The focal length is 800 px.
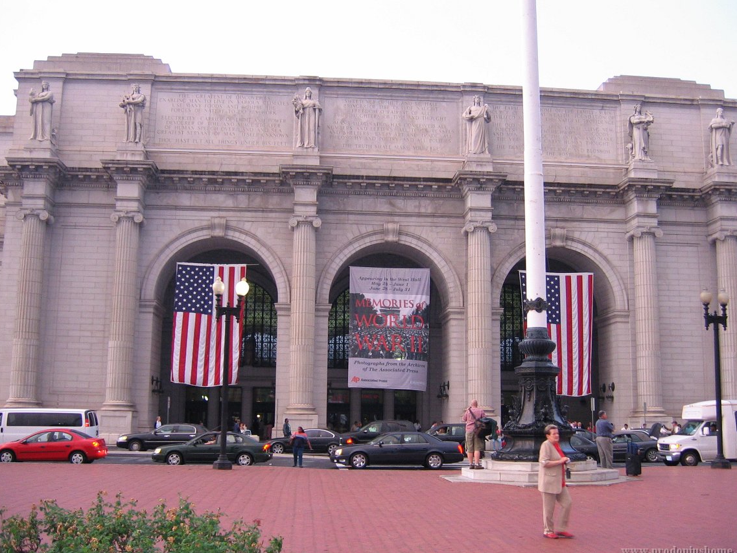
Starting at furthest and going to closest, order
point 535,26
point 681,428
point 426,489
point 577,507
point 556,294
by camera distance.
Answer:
point 556,294 > point 681,428 > point 535,26 > point 426,489 > point 577,507

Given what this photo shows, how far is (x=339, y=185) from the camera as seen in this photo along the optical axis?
42.7 m

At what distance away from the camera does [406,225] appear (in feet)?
141

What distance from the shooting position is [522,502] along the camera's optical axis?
16863 millimetres

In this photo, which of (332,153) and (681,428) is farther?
(332,153)

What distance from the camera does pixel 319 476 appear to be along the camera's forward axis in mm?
23766

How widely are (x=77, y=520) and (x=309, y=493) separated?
10077 millimetres

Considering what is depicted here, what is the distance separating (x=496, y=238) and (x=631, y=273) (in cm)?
767

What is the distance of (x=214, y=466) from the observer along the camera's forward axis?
26367 mm

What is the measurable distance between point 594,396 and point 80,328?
1129 inches

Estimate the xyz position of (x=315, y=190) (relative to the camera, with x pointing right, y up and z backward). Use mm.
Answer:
(-2735, 4458, -41728)

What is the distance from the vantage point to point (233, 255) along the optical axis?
47.8m

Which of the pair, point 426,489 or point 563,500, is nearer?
point 563,500

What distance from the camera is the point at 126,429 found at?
39.0 metres

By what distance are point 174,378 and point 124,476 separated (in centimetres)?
1785

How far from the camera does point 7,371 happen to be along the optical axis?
40.4m

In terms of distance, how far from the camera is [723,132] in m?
44.6

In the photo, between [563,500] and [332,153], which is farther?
[332,153]

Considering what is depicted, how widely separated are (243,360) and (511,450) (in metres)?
30.4

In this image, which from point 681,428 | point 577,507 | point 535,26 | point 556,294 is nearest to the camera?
point 577,507

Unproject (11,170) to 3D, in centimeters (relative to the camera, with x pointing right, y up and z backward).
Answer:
(-1859, 553, -4181)

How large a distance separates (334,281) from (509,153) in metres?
13.0

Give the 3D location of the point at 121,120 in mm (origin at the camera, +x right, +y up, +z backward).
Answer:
(-13358, 8451, -43413)
